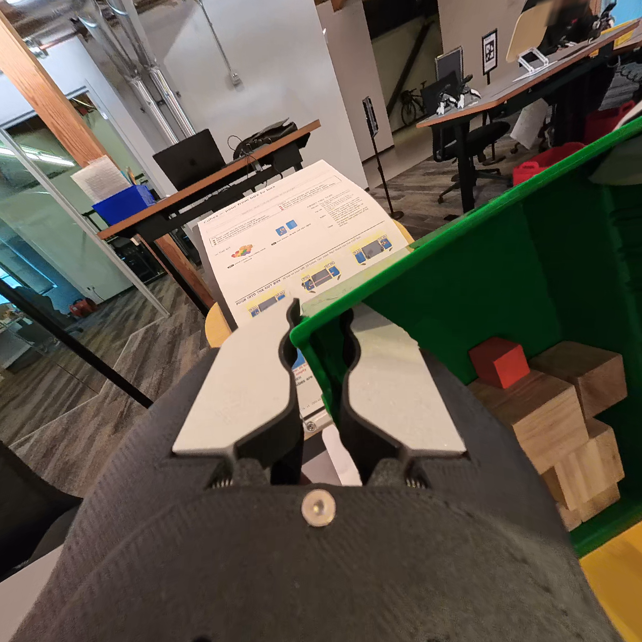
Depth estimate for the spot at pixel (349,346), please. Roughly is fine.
The distance between the lens and the spot at pixel (349,346) is 4 in.
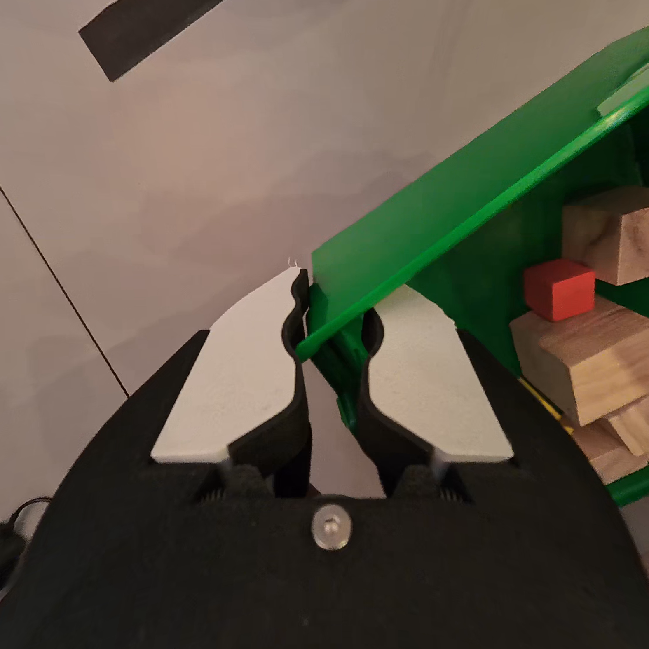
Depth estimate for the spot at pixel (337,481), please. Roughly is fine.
The distance between the lens and the spot at pixel (337,481) is 13 in.
